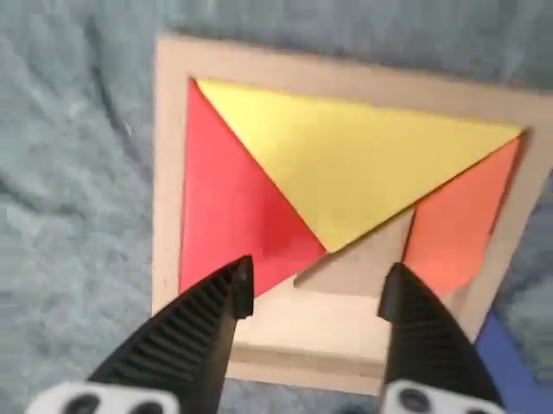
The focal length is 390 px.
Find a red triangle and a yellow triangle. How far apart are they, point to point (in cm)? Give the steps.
Red triangle: pixel (237, 216), depth ≈ 13.1 cm
Yellow triangle: pixel (350, 163), depth ≈ 12.3 cm
Difference across the image ≈ 4.0 cm
Depth difference = 13.1 - 12.3 = 0.8 cm
Straight-line distance = √(difference across the image² + depth difference²) = √(4.0² + 0.8²) = 4.1 cm
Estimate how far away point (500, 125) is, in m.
0.118
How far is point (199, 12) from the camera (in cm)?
11.4
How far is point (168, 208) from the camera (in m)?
0.132
